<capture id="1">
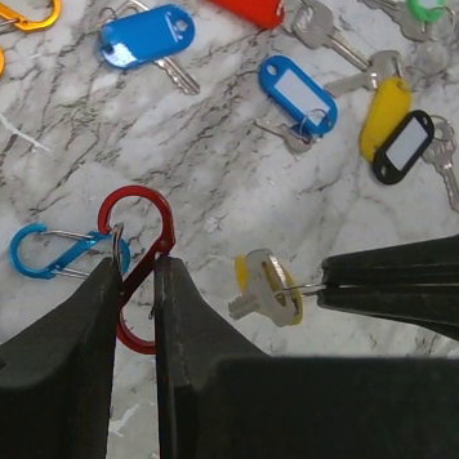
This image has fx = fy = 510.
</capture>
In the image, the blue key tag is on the left.
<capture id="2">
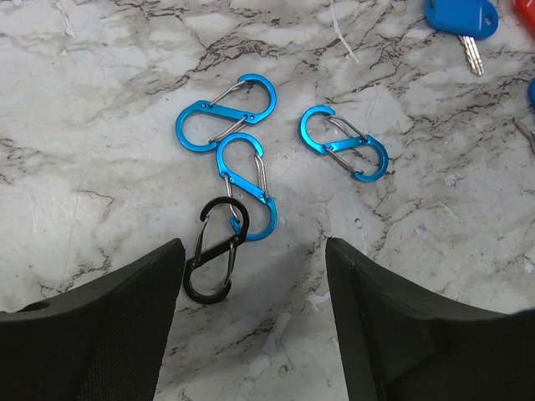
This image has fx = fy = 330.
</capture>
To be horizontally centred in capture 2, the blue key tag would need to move left.
